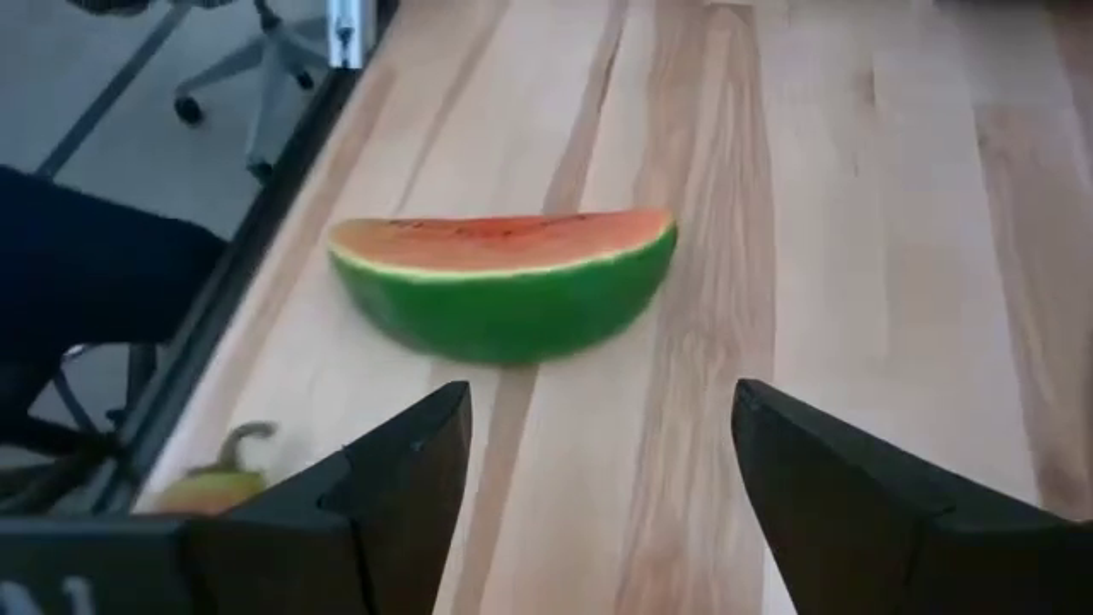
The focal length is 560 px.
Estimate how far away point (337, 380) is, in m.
0.23
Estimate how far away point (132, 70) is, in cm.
163.3
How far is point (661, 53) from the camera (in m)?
0.30
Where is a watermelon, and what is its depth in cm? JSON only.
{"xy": [504, 281], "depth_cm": 19.3}
